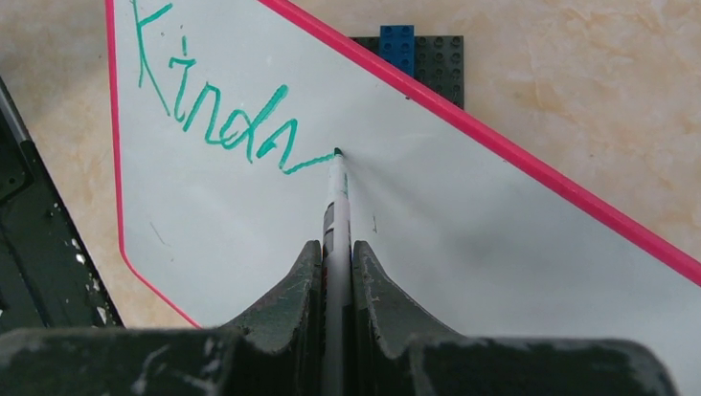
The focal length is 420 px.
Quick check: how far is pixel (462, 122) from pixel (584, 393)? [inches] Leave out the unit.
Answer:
5.2
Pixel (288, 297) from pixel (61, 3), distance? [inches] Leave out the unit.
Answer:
21.2
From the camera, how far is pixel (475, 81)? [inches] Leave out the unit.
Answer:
15.6
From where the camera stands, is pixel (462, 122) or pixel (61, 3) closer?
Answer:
pixel (462, 122)
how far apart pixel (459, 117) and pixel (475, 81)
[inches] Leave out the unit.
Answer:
10.6
